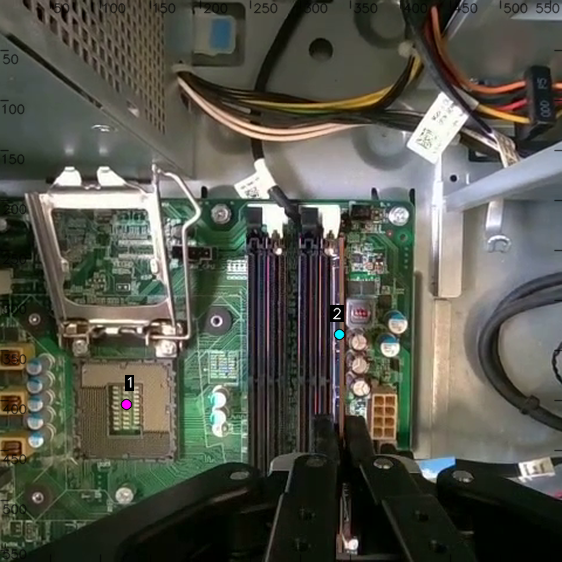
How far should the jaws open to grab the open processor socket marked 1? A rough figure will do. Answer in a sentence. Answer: My estimate is 39 millimetres.
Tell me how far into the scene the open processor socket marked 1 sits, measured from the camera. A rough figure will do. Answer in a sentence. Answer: It's 189 millimetres away.
